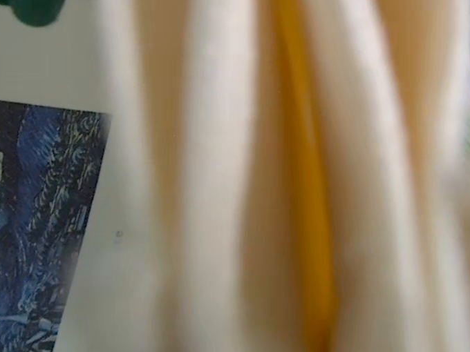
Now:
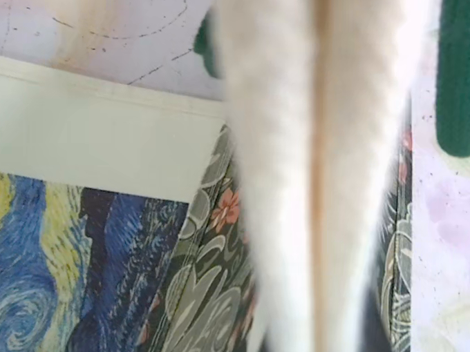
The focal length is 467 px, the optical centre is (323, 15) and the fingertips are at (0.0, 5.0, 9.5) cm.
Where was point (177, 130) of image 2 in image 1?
[96, 38]
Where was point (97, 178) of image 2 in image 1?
[4, 90]
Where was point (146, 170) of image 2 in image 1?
[63, 80]
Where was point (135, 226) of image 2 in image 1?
[53, 138]
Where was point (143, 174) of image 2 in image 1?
[59, 85]
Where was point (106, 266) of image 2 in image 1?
[20, 180]
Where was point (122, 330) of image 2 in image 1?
[43, 242]
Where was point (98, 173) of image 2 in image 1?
[5, 85]
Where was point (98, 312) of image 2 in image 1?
[15, 226]
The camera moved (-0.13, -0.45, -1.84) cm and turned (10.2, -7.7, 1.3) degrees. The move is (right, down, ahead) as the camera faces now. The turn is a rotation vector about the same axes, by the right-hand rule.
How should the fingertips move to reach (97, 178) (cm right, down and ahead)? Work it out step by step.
In image 1: (4, 90)
Lens distortion: small
With the camera's turn undone = (4, 90) rotated by (-10.2, 7.7, -1.3) degrees = (80, 176)
Parallax in x = 80 - 97 = -17 px
Pixels from centre = 80 - 323 = -243 px
Depth = (focal length × move right - pixels from centre × move ahead) / parallax = (467 × (-0.13) - (-243) × (-1.84)) / (-17) = (-60.71 - 447.12) / (-17) = -507.83 / (-17) = 29.9 cm
Right of the camera ≈ -14.5 cm
Down from the camera ≈ 9.8 cm
From the fingertips = (right, down, depth) - fingertips = (-14.5, 9.8, 29.9) - (0.0, 5.0, 9.5) = (-14.5, 4.8, 20.4) cm
Would the fingertips close on that exact spot? no
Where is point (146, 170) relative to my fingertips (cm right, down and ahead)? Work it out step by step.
In image 1: (63, 80)
Lens distortion: small, but non-square pixels can throw off triangulation
Depth ≈ 31.0 cm
Right of the camera ≈ -11.7 cm
Down from the camera ≈ 9.6 cm
From the fingertips = (right, down, depth) - fingertips = (-11.7, 9.6, 31.0) - (0.0, 5.0, 9.5) = (-11.7, 4.6, 21.5) cm
Would the fingertips close on that exact spot? no
